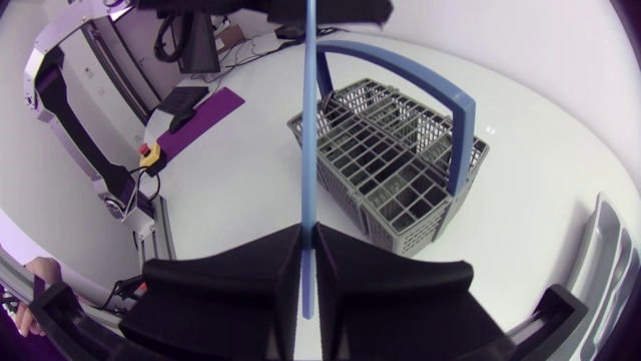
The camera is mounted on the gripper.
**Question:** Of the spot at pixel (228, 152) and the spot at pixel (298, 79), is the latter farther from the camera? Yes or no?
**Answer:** yes

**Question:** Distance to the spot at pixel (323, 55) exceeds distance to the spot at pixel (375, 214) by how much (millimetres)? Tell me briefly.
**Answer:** 75 mm, approximately.

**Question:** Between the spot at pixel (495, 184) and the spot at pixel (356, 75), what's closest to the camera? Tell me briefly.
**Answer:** The spot at pixel (495, 184) sits closer.

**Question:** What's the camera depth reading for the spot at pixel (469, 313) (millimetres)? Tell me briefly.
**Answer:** Close to 32 mm.

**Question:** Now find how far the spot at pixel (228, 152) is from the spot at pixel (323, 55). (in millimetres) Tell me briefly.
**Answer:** roughly 347 mm

